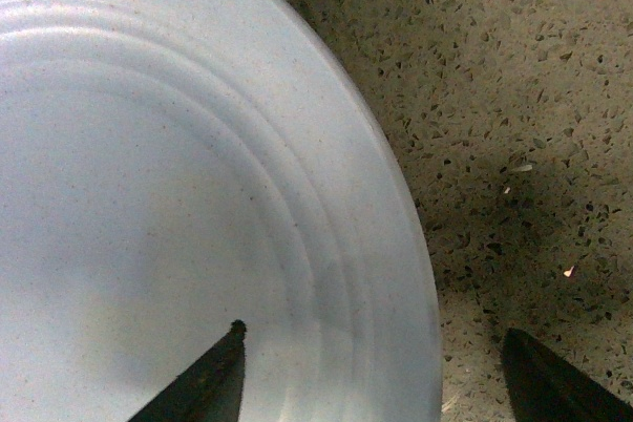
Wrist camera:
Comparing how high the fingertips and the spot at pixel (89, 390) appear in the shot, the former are higher.
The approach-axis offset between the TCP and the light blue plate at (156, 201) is 3.4 centimetres.
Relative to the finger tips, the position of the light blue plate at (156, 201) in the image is higher.
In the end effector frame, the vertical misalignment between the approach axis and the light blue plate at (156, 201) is 2.2 centimetres up.
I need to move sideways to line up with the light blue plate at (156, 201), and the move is 5.9 centimetres to the left.
